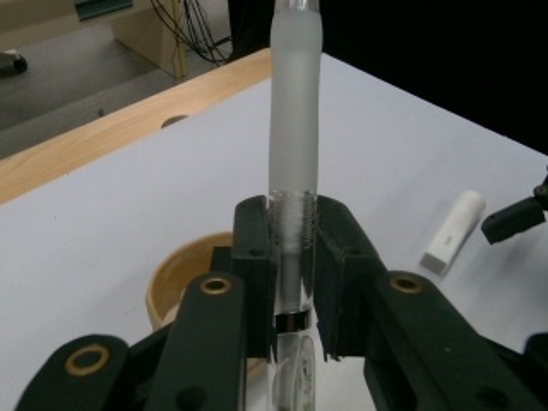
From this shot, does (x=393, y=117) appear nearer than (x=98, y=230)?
No

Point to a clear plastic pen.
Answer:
[293,129]

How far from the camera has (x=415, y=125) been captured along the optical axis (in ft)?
1.475

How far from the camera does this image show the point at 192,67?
1.763 meters

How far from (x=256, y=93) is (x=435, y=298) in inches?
17.54

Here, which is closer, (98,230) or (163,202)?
(98,230)

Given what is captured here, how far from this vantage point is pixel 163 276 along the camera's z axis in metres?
0.209

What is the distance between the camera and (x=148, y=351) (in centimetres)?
6.6

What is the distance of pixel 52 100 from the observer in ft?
4.992

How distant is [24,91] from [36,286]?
1667mm

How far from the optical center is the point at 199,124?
42.9 cm

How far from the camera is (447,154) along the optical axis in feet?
1.368

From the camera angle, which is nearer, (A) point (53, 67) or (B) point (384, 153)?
(B) point (384, 153)

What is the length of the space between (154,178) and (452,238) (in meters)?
0.274

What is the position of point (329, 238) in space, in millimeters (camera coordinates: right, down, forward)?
(12, 8, 85)

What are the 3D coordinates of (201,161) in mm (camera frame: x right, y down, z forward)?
(-77, -46, 385)

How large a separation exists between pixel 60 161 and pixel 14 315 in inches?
7.83

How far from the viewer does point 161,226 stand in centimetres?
32.4
